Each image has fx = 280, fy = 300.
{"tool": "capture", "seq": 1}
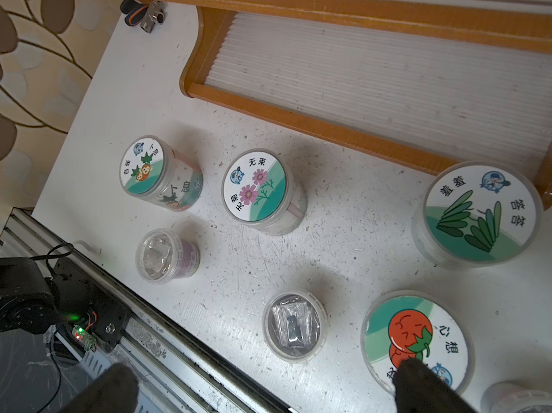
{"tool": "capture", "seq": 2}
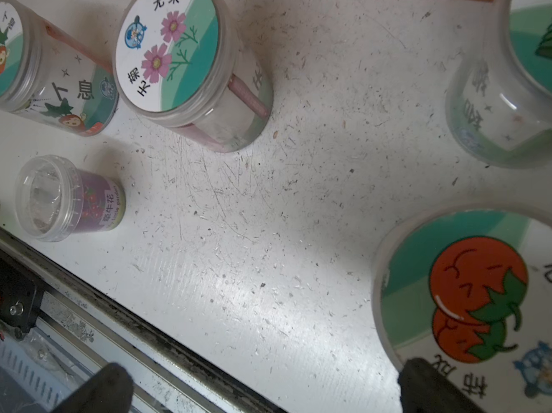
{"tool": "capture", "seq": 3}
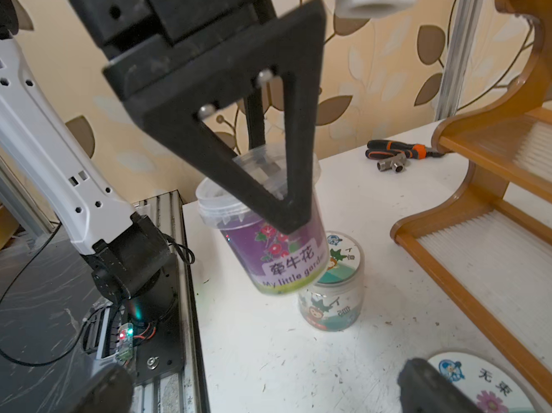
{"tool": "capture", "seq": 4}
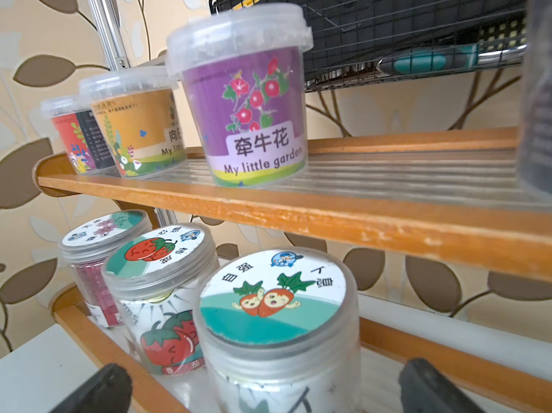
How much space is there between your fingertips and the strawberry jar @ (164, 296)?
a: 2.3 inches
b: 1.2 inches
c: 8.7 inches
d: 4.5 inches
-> d: 4.5 inches
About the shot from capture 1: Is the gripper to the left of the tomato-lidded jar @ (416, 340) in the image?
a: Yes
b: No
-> a: Yes
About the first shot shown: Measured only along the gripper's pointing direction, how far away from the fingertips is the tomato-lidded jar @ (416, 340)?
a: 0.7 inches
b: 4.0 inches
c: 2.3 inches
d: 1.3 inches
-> b: 4.0 inches
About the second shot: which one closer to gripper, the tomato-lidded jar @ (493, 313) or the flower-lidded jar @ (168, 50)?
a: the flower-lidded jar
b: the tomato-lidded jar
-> b: the tomato-lidded jar
